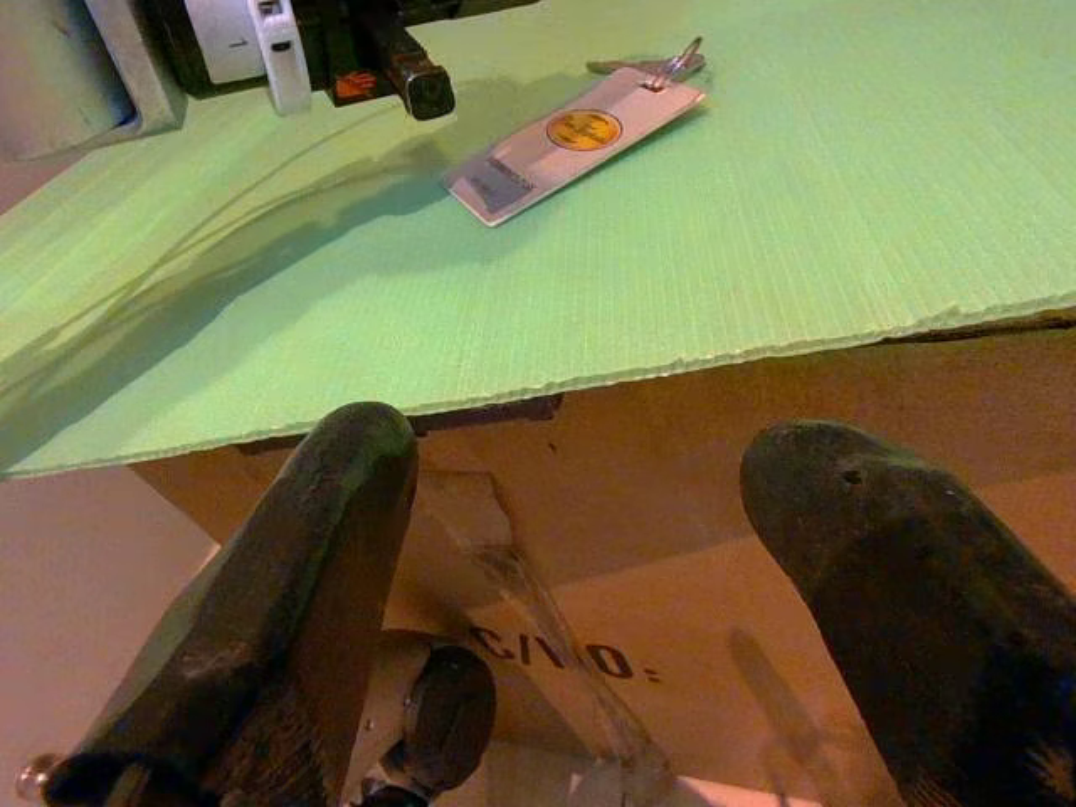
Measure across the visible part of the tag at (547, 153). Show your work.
True size: about 8.0 cm
Endpoints: (465, 203), (654, 90)
Size in the image = sqrt((654 - 465)^2 + (203 - 90)^2) = 220 px
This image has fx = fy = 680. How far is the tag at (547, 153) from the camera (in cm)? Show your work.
Depth = focal length * true size / size in the image = 680 * 8.0 / 220 = 24.7 cm
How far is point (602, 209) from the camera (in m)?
0.204
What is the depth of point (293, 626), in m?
0.060
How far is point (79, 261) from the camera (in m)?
0.323
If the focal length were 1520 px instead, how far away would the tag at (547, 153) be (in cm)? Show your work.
Depth = focal length * true size / size in the image = 1520 * 8.0 / 220 = 55.3 cm
